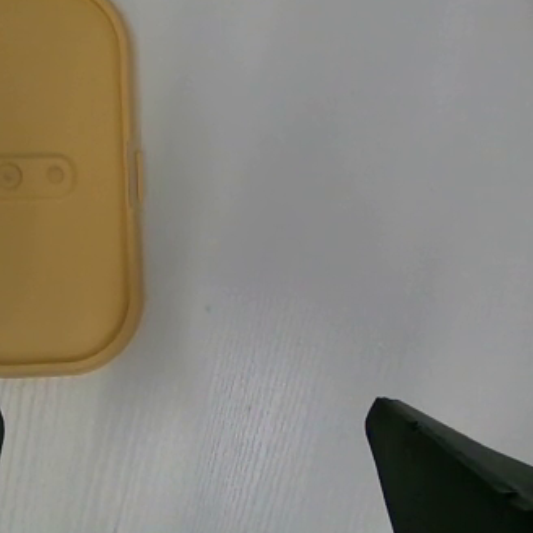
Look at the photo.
Lateral shift needed to align the end effector with the flat lid located at (25, 174)? Answer in a sentence. Answer: The lateral move that lines the hand up with the flat lid located at (25, 174) is 0.079 m left.
how far do the fingers have to go forward to get to the flat lid located at (25, 174)
Answer in a sentence. Answer: Only counting the approach direction, the flat lid located at (25, 174) is forward of the fingertip plane by 0.165 m.
